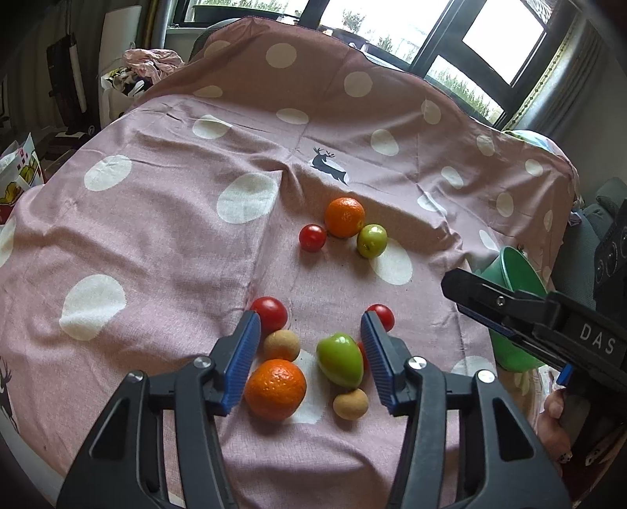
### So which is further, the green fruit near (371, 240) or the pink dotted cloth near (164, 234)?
The green fruit.

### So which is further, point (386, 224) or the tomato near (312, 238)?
Point (386, 224).

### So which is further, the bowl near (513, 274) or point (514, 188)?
Point (514, 188).

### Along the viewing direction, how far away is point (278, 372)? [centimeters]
Approx. 13.1 cm.

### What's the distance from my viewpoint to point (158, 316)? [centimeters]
Approx. 14.2 cm.

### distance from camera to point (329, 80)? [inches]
Approx. 16.6 in.

